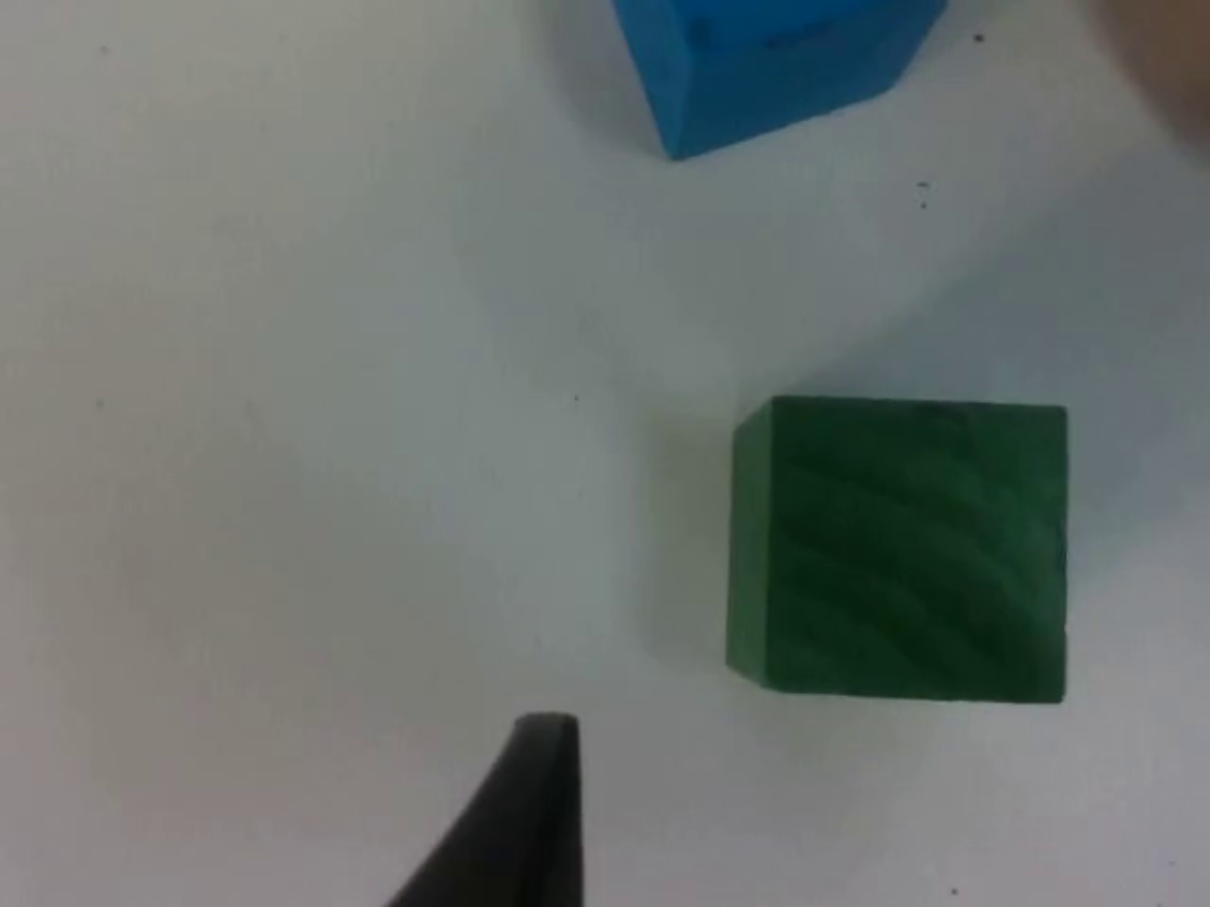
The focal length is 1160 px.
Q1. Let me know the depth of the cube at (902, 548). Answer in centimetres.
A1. Depth: 19.2 cm.

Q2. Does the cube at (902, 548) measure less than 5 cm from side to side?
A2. No

